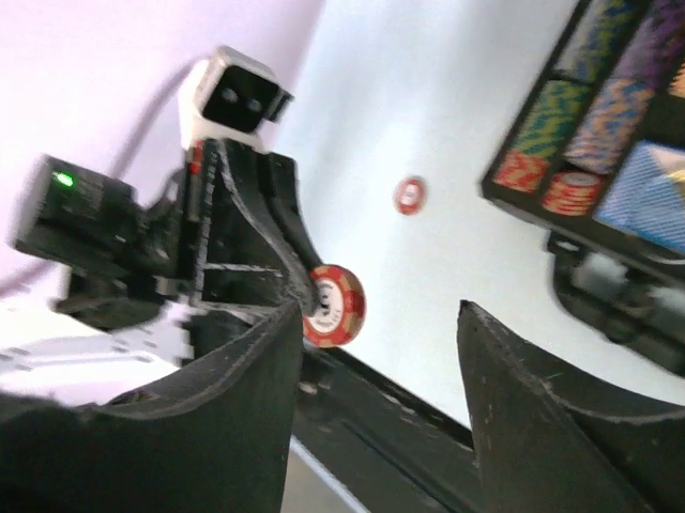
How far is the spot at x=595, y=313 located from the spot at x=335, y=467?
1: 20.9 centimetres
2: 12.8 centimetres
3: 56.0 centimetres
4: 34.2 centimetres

4

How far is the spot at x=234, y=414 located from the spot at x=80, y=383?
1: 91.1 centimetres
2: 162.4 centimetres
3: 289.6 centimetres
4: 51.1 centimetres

4

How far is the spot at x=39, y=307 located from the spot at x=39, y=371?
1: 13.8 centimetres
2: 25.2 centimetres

1

